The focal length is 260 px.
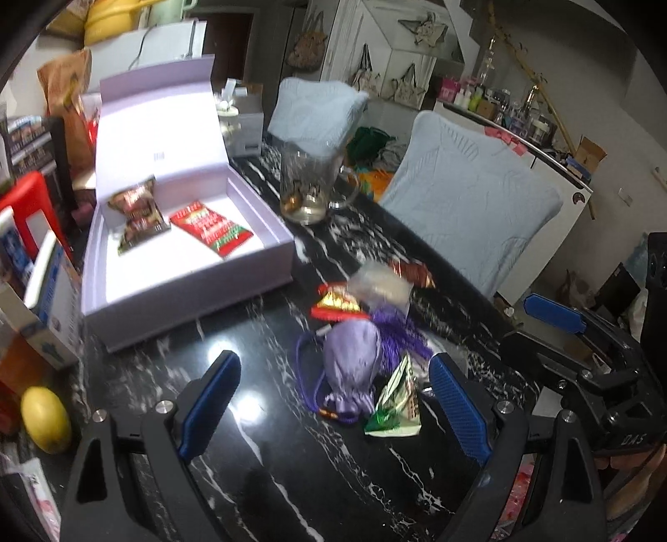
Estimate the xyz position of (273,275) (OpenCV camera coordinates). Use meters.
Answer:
(-0.061, -0.007, 0.265)

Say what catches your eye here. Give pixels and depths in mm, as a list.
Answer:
- lilac drawstring pouch [350,367]: 175 mm
- black tabletop [259,479]: 142 mm

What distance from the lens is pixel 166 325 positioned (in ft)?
0.68

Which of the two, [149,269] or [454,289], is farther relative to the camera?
[454,289]

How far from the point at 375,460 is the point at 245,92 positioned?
32.73 inches

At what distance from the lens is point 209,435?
0.07m

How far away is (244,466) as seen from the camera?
14.7 centimetres

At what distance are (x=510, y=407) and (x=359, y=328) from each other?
129mm

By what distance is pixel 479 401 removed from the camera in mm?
73

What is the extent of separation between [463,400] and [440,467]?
0.515ft

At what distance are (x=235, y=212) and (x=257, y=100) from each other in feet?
1.00

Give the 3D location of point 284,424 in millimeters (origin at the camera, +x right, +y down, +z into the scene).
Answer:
(-38, 113, 179)

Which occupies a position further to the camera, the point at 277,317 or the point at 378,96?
the point at 378,96

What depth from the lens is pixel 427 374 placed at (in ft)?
0.70

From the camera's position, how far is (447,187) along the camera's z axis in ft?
1.88

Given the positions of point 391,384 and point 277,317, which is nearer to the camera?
point 391,384

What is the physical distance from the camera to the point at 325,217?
39.5 centimetres

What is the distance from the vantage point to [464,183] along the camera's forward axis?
0.54 metres
